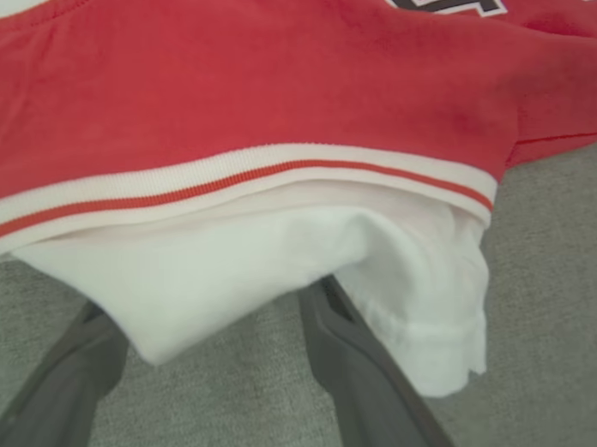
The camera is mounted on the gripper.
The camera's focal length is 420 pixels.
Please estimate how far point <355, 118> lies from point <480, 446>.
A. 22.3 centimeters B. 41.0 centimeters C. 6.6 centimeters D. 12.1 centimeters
D
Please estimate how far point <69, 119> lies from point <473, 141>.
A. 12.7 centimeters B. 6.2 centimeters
A
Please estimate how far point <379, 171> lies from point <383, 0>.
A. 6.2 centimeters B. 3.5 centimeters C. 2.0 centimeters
A
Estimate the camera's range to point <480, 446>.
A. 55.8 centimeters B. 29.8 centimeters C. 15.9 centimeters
C
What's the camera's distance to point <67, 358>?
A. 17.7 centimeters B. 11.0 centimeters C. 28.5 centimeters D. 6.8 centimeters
D
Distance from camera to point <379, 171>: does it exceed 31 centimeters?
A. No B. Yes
A
